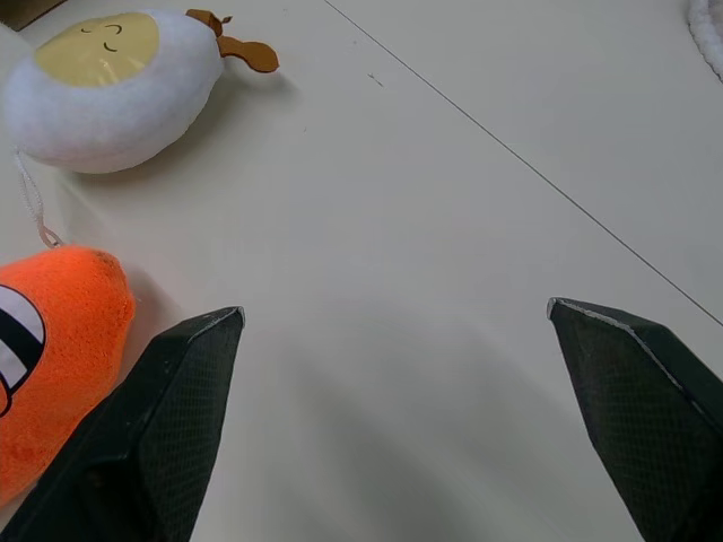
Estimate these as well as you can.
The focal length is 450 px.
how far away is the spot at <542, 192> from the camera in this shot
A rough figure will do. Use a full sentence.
From the look of it, the spot at <542, 192> is 25 cm from the camera.

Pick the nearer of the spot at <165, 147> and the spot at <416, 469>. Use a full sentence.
Looking at the spot at <165, 147> and the spot at <416, 469>, the camera sits closer to the spot at <416, 469>.

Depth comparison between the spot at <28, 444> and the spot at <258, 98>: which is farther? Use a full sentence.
Depth comparison of the spot at <28, 444> and the spot at <258, 98>: the farther is the spot at <258, 98>.

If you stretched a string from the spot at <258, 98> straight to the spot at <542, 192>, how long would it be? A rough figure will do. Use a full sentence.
Measured point to point, the spot at <258, 98> and the spot at <542, 192> are 17 cm apart.

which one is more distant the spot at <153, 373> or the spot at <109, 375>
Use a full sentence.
Seen from the camera, of the spot at <153, 373> and the spot at <109, 375> the further one is the spot at <109, 375>.

